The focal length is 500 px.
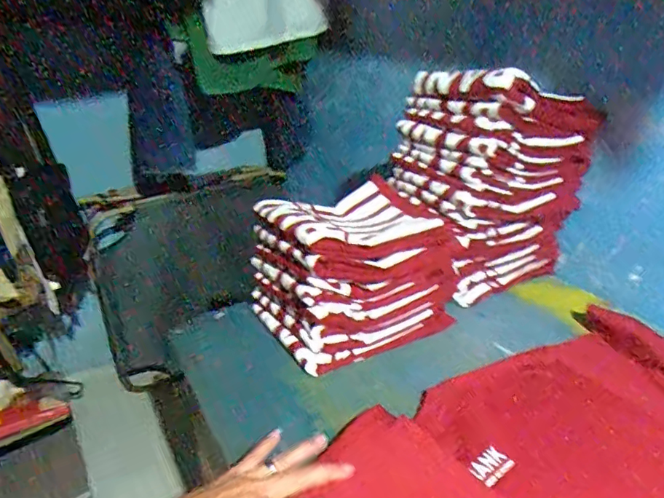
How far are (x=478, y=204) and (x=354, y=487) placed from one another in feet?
1.497

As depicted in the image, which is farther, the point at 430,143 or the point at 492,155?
the point at 430,143

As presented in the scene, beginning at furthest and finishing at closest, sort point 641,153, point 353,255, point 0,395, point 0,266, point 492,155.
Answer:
point 0,395 → point 0,266 → point 641,153 → point 492,155 → point 353,255

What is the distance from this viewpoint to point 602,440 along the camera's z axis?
23.82 inches

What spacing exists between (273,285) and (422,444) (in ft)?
1.070

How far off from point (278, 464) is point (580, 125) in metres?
0.699

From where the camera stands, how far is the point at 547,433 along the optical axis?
612 millimetres

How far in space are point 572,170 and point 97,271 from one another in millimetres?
1106

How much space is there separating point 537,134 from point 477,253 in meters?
0.204

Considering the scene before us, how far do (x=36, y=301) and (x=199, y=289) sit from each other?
1.586ft

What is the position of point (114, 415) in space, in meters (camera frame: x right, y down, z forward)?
(-0.711, 0.545, 1.638)

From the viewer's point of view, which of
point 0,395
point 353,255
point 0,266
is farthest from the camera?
point 0,395

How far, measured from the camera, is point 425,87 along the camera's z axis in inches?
32.22

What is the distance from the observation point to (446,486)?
535 millimetres

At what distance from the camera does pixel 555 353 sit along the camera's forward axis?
2.356 feet

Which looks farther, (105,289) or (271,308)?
(105,289)

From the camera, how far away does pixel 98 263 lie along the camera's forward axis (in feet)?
4.055

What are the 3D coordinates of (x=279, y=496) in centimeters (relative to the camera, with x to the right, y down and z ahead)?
(-4.9, 23.0, 46.4)

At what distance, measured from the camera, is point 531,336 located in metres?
0.834

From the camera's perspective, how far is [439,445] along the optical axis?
57.5cm

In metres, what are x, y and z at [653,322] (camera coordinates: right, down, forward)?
(0.539, 0.124, 0.840)

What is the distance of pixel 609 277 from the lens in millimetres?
888

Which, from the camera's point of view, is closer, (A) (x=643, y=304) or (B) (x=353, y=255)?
(B) (x=353, y=255)
